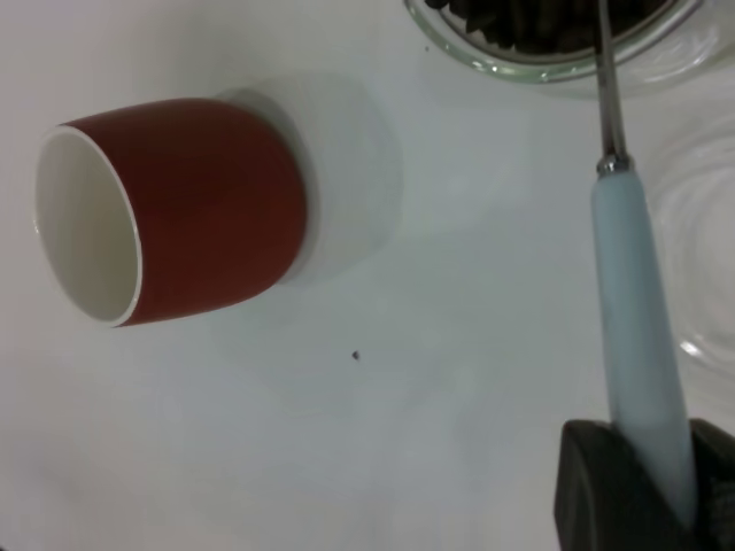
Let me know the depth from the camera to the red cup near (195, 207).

26.7 centimeters

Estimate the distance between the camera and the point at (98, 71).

39.8 centimeters

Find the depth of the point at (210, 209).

27.2 centimeters

